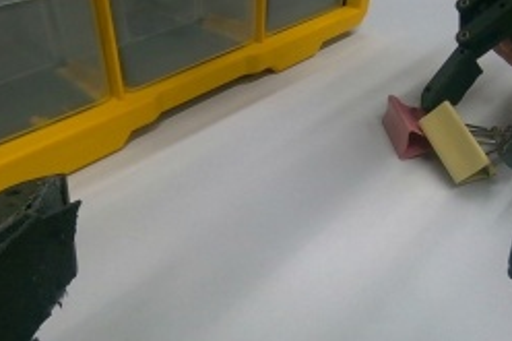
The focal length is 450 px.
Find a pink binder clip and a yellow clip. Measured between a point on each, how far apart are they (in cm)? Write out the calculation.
Pink binder clip: pixel (401, 114), depth ≈ 26.3 cm
Yellow clip: pixel (469, 166), depth ≈ 23.0 cm
Offset across the image ≈ 3.8 cm
Depth offset = 26.3 − 23.0 = 3.3 cm
Distance = √(offset across the image² + depth offset²) = √(3.8² + 3.3²) = 5.0 cm
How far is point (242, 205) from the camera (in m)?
0.228
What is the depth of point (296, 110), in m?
0.304
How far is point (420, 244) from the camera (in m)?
0.209
